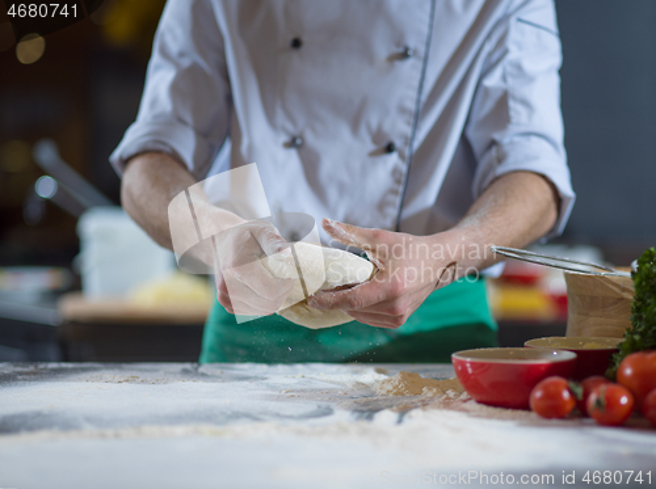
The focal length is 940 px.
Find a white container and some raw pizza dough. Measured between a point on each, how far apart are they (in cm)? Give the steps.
White container: pixel (117, 254), depth ≈ 205.7 cm
Raw pizza dough: pixel (316, 281), depth ≈ 103.0 cm
Gap across the image ≈ 44.7 cm
Depth gap = 205.7 - 103.0 = 102.7 cm
Total distance = √(gap across the image² + depth gap²) = √(44.7² + 102.7²) = 112.0 cm
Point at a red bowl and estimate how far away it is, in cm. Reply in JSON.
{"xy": [508, 372], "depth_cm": 88.9}
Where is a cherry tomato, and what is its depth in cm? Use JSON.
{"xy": [553, 397], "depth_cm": 85.8}
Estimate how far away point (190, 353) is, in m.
1.767
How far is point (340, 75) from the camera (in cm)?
121.5
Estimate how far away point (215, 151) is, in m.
1.326
